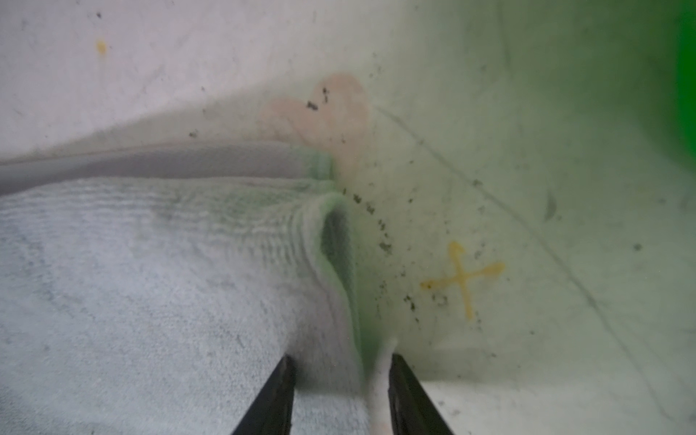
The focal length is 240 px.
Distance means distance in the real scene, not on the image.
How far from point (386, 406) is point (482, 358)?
4.3cm

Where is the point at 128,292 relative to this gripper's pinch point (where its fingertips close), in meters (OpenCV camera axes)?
(-0.083, -0.027, 0.002)

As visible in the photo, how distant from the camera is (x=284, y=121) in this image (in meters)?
0.08

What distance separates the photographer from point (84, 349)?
11.4 cm

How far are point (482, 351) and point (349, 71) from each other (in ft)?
0.32

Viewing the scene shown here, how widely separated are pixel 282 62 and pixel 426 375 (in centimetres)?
11.6

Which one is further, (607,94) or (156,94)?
(156,94)

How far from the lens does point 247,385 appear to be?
104 mm

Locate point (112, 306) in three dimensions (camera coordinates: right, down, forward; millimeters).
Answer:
(-95, 29, 101)

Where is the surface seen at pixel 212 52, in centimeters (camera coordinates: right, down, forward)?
(-4.3, -5.5, 8.0)

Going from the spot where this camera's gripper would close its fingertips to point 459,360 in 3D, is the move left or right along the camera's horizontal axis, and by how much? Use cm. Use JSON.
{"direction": "right", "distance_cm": 4.5}

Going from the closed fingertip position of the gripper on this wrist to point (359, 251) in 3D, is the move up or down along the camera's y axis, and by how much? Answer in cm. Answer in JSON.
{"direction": "up", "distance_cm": 4.3}

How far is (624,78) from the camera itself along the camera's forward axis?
61mm

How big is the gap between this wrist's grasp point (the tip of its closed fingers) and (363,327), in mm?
18

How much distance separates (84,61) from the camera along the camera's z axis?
0.09m

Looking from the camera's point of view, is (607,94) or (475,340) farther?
(475,340)

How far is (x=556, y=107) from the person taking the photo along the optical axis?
0.215 ft

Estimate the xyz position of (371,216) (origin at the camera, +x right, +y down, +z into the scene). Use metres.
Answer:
(0.010, -0.004, 0.083)

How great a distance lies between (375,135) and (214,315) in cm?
8.6

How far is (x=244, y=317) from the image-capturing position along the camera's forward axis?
93mm

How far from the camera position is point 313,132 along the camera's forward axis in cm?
8.0

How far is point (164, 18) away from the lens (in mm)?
81

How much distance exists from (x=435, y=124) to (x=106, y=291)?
0.14 m

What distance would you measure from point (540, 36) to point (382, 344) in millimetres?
100
